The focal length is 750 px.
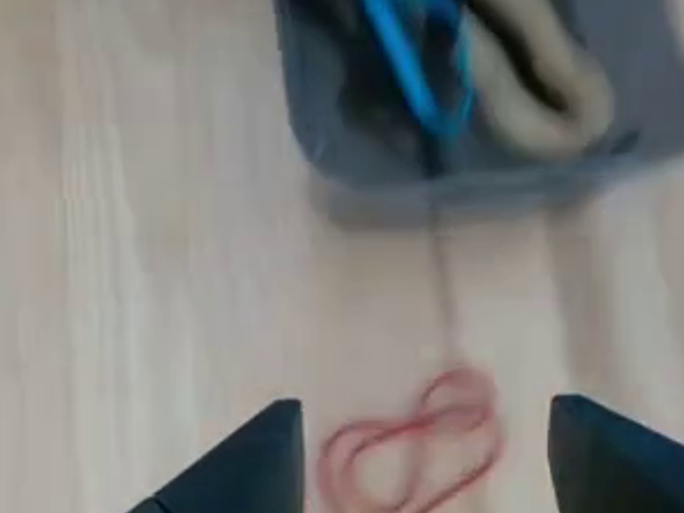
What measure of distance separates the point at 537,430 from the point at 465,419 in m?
0.03

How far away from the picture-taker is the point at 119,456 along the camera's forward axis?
10.59 inches

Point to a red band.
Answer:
(405, 458)

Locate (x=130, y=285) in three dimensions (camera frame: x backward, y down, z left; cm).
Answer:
(-28.4, 1.1, 8.0)

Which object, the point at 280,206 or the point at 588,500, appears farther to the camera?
the point at 280,206

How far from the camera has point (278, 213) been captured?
29.4 cm

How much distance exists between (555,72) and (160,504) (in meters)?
0.27

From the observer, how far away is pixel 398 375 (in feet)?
0.93

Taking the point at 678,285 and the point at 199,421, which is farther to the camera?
the point at 678,285

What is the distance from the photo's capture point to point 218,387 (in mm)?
277

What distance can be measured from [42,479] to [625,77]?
26.5 centimetres

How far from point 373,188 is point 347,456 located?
109 millimetres

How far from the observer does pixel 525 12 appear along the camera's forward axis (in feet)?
0.99

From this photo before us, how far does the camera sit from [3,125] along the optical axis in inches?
11.61

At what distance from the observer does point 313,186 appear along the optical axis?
0.30 m

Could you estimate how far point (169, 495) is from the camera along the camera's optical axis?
7.5 cm

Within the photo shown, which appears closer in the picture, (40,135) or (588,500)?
(588,500)

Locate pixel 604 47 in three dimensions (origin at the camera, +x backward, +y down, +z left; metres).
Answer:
(-0.302, -0.084, -0.106)
